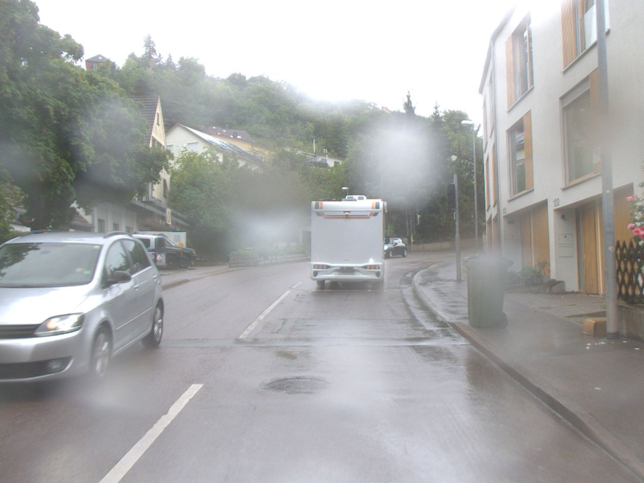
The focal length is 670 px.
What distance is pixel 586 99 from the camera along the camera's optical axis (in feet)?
53.7

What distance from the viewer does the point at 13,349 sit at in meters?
6.79

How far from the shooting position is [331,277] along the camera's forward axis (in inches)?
782

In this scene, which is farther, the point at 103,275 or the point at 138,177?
the point at 138,177

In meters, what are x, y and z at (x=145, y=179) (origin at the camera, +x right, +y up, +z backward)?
(-4.97, 1.66, -18.95)

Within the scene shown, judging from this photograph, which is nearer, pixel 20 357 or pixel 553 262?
pixel 20 357

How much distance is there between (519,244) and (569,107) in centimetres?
689

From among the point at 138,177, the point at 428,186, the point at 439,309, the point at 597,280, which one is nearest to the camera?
the point at 439,309

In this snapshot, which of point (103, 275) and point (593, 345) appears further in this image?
point (593, 345)

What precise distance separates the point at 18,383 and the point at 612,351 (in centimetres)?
664

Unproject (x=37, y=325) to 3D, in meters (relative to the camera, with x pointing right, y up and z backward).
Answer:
(-2.85, -0.81, -6.81)

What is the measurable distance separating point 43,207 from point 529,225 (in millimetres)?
14933

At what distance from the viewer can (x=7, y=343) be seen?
268 inches

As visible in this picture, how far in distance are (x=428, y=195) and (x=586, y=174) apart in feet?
154

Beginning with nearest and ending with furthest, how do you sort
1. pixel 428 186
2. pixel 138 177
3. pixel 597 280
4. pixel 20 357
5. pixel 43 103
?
pixel 20 357 → pixel 43 103 → pixel 597 280 → pixel 138 177 → pixel 428 186

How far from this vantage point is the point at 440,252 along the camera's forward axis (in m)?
56.2

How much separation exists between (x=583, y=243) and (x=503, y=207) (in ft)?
20.7

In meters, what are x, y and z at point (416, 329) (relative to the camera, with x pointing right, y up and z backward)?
(1.59, -1.41, -11.11)

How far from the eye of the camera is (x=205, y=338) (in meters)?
10.3

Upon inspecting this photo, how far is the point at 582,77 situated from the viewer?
53.0 feet

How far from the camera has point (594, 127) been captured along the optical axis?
15391 mm

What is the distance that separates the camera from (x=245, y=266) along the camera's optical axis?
113 ft

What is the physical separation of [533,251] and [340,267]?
6.74m
